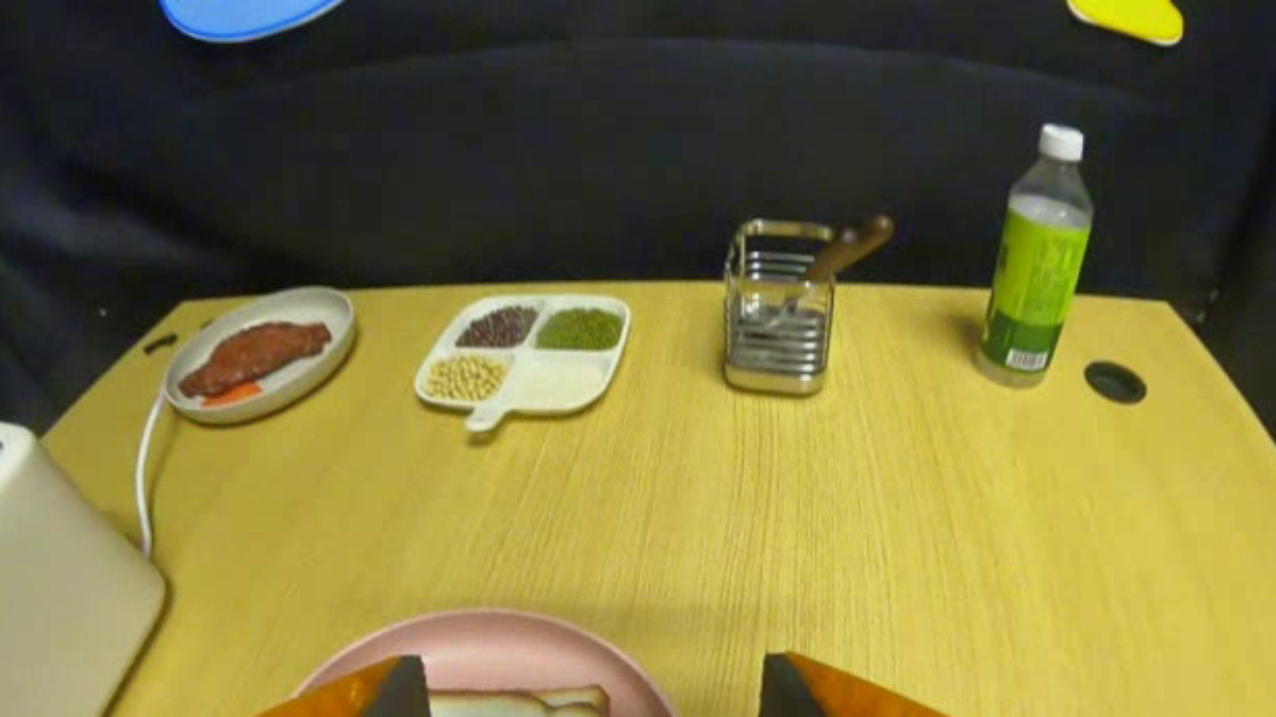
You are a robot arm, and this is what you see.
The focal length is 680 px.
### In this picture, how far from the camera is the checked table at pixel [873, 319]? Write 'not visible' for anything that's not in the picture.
not visible

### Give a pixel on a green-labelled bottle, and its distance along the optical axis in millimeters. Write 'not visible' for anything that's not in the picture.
[1035, 258], 371mm

